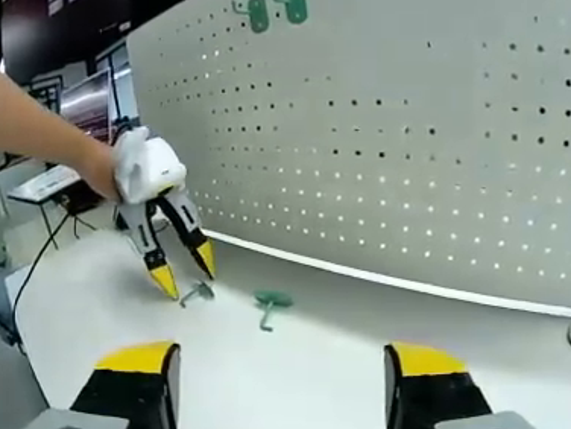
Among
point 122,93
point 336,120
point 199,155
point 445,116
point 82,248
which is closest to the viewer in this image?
point 445,116

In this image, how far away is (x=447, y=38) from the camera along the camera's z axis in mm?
218

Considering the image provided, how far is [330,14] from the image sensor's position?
267 mm

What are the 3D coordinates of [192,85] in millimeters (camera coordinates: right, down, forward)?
(-133, -182, 418)

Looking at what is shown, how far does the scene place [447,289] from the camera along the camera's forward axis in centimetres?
31.8

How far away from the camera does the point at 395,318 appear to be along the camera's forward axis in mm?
304

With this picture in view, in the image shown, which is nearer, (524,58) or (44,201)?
(524,58)

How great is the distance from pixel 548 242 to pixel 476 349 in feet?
0.399

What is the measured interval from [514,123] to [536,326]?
20.2cm

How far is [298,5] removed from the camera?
28.0cm

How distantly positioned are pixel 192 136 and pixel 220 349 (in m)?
0.310

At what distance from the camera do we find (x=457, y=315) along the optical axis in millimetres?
287

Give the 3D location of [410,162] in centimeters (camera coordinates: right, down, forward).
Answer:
(12.0, -4.9, 28.8)

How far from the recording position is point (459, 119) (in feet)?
0.800

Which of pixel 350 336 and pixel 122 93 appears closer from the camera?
pixel 350 336

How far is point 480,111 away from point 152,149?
1.062ft

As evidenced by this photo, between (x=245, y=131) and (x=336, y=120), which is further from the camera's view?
(x=245, y=131)

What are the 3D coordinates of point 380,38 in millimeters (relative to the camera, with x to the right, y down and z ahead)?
(88, -158, 253)

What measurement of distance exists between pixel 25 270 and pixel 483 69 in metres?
0.764

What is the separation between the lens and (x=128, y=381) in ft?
0.257

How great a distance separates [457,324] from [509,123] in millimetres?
196

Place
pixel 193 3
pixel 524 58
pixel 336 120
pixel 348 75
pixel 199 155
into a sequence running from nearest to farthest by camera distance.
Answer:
pixel 524 58 < pixel 348 75 < pixel 336 120 < pixel 193 3 < pixel 199 155

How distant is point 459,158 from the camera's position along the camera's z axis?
0.259 metres
